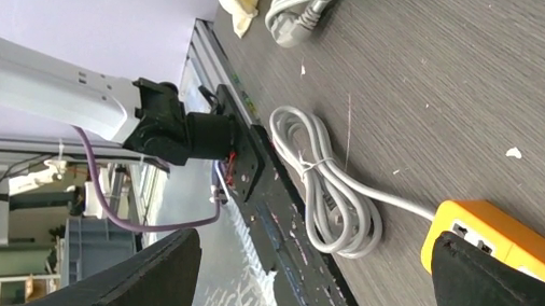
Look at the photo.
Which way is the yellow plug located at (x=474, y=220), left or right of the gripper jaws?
My answer: right.
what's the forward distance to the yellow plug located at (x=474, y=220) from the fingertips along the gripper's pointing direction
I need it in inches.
3 inches in the pointing direction.
